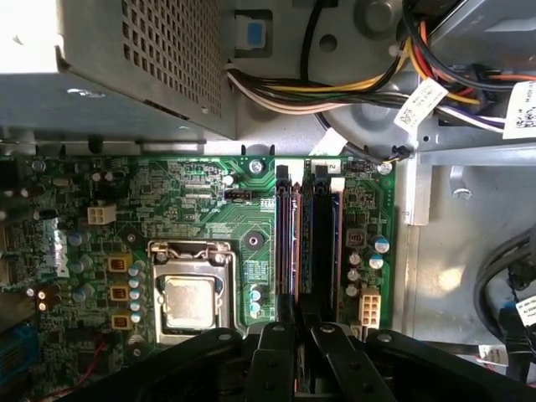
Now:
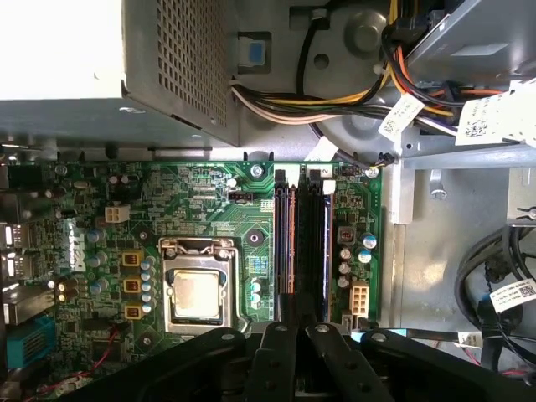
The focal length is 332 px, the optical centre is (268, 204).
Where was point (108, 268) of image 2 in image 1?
[93, 273]
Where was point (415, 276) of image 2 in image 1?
[430, 282]
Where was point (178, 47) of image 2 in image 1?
[155, 14]
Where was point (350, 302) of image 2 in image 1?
[359, 312]
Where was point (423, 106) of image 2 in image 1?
[446, 93]
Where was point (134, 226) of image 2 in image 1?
[121, 228]
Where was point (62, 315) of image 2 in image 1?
[44, 324]
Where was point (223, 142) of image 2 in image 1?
[217, 135]
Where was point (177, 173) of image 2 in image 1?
[167, 169]
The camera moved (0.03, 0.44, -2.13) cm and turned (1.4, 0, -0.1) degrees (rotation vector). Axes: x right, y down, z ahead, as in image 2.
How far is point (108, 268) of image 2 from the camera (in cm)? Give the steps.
In image 1: (93, 273)
Lens distortion: small
With the camera's turn undone = (93, 273) rotated by (-1.4, 0, 0.1) degrees = (92, 281)
Shift in x = 92 − 108 = -16 px
Pixels from centre = 92 − 268 = -176 px
Depth = (focal length × move right − pixels from centre × move ahead) / shift = (332 × 0.03 − (-176) × (-2.13)) / (-16) = (9.96 − 374.88) / (-16) = -364.92 / (-16) = 22.8 cm
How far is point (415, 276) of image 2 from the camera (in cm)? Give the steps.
In image 1: (430, 282)
Lens distortion: small
With the camera's turn undone = (430, 282) rotated by (-1.4, 0, 0.1) degrees = (431, 291)
Shift in x = 431 − 415 = 16 px
Pixels from centre = 431 − 268 = 163 px
Depth = (focal length × move right − pixels from centre × move ahead) / shift = (332 × 0.03 − 163 × (-2.13)) / 16 = (9.96 − (-347.19)) / 16 = 357.15 / 16 = 22.3 cm
